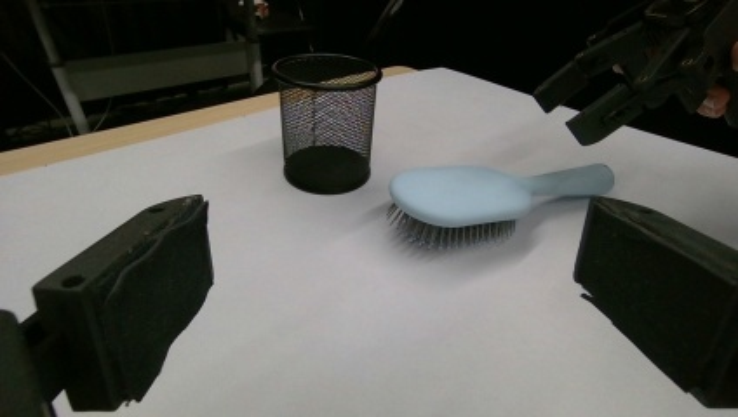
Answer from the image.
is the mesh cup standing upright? Yes, it's upright.
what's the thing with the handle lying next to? The black mesh cup.
What is the distance between the camera and pixel 258,364? 8.1 inches.
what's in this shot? A wrist-camera view of a white tabletop with a light blue hairbrush and a black mesh cup, with black gripper jaws at the edges and another gripper at the upper right.
Give the depth of the brush @ 462,191 relative to the camera. 11.3 inches.
